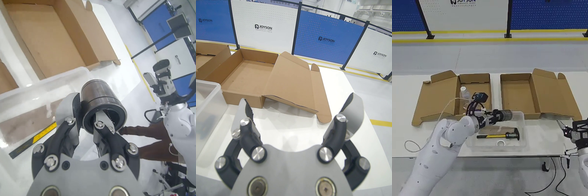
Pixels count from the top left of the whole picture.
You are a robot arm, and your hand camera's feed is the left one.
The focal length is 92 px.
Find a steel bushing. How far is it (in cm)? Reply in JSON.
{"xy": [98, 99], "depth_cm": 11.2}
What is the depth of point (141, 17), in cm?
316.3
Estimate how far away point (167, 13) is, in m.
2.594
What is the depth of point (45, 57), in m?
0.297
